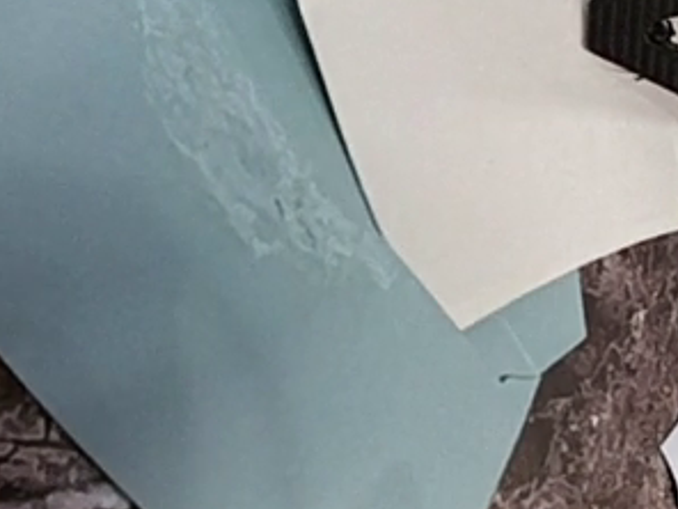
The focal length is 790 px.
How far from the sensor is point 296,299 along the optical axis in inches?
6.42

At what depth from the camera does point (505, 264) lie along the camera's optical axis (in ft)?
0.668

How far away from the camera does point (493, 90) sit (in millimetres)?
188

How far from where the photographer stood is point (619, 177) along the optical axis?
0.673 feet

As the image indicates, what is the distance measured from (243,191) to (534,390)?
108 millimetres

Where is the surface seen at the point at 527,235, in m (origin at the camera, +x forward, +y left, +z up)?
(0.204, -0.050, 0.005)

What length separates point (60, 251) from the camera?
12.8cm

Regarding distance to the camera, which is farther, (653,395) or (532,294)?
(653,395)

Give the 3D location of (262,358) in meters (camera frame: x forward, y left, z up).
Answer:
(0.153, 0.015, -0.020)

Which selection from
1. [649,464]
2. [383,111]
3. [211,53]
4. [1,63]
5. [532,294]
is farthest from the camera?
[649,464]

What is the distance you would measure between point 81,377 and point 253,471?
0.039 meters

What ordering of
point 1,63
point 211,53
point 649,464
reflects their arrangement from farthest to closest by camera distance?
point 649,464 → point 211,53 → point 1,63

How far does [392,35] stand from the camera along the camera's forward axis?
17.9cm

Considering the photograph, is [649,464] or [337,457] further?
[649,464]

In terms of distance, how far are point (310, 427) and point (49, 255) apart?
64mm

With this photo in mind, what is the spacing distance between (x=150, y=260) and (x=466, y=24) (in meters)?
0.094

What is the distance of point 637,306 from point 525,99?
0.416ft

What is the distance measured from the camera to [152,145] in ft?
0.477

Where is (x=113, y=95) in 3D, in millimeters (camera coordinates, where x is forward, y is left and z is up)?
(141, 43, 29)

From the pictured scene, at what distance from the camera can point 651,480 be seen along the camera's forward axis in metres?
0.263

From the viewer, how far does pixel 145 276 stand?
139 millimetres

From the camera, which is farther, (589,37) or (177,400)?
(589,37)

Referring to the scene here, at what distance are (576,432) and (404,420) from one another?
8.1 centimetres
